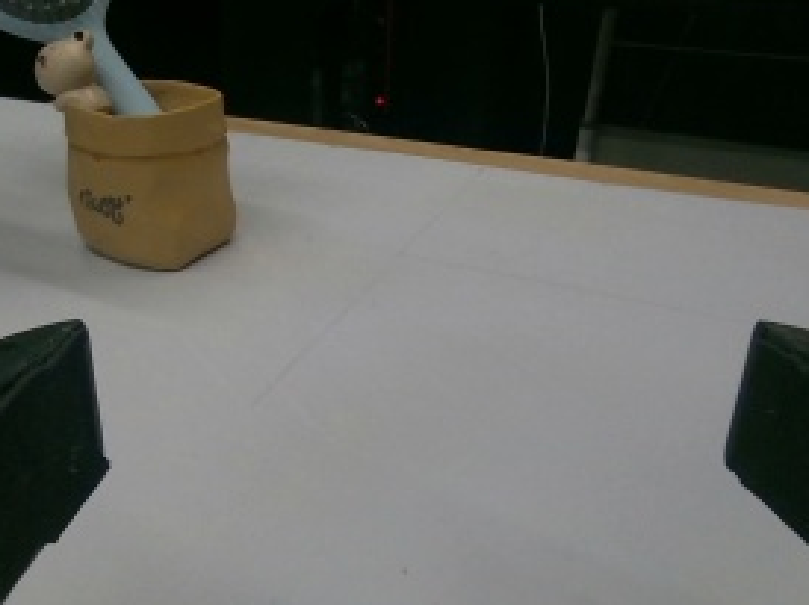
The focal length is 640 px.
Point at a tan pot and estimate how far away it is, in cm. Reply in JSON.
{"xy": [149, 160], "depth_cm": 28.2}
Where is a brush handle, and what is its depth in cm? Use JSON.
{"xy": [131, 98], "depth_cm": 30.1}
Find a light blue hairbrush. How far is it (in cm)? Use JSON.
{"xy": [39, 4], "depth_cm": 30.6}
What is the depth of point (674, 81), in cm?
147.4
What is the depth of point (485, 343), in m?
0.257
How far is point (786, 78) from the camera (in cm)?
139.1
